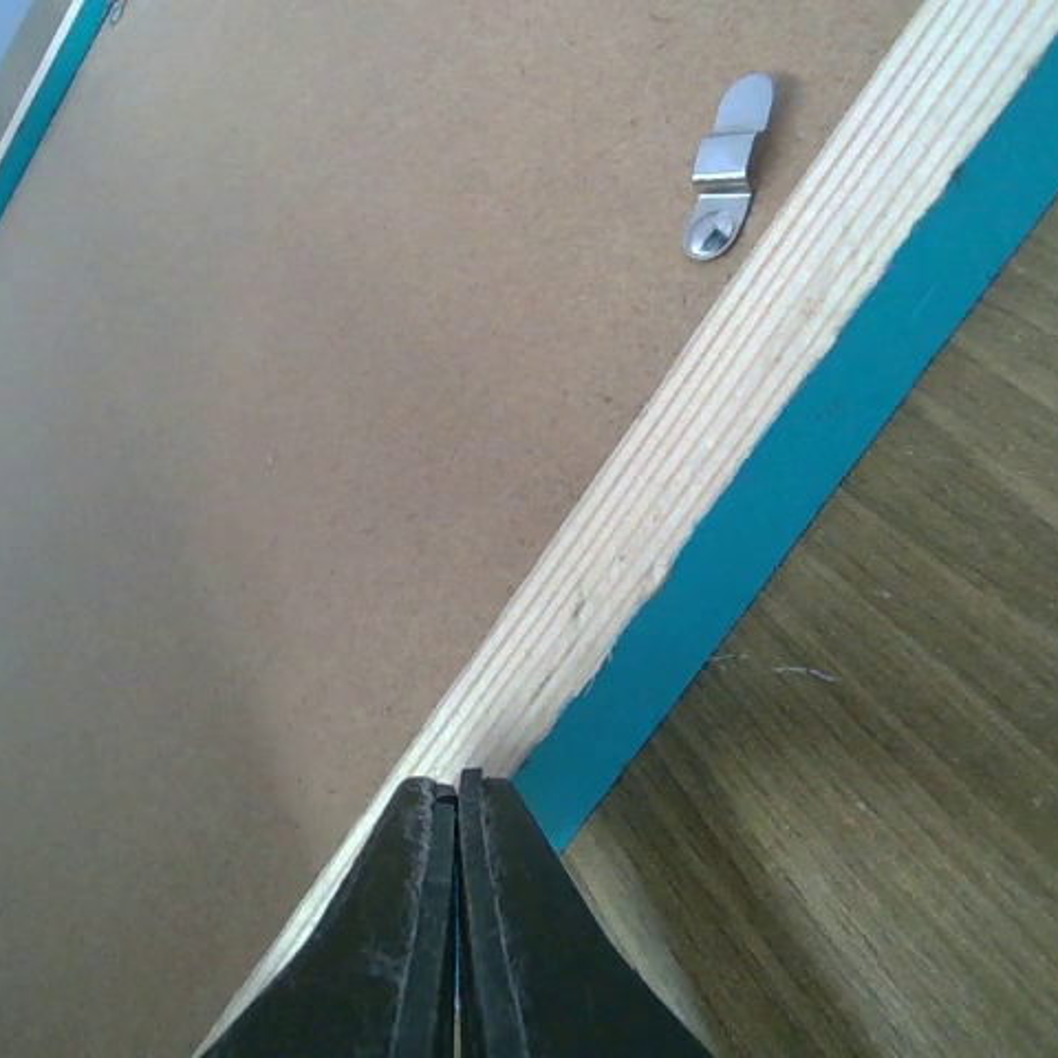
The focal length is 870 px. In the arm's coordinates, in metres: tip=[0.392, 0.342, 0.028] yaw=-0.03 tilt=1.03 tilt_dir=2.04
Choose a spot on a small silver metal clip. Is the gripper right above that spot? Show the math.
Small silver metal clip: at (730, 166)
Going straight down, the gripper lands at: (562, 836)
Gap right in the picture: about 0.036 m
Gap up in the picture: about 0.084 m
Picture right, in the arm's axes = (cos(yaw), sin(yaw)) = (cos(-0.03), sin(-0.03)) = (1.000, -0.030)
Picture up, in the arm's axes = (-sin(yaw), cos(yaw)) = (0.030, 1.000)
Move = gap right * picture right + gap up * picture up = 0.036 * (1.000, -0.030) + 0.084 * (0.030, 1.000) = (0.039, 0.083) m
New position = tip + move = (0.392, 0.342) + (0.039, 0.083) = (0.431, 0.425) m
Length of the move = sqrt(0.039^2 + 0.083^2) = 0.092 m
Lined up (within 0.02 m)? 0.092 >= 0.02, so no
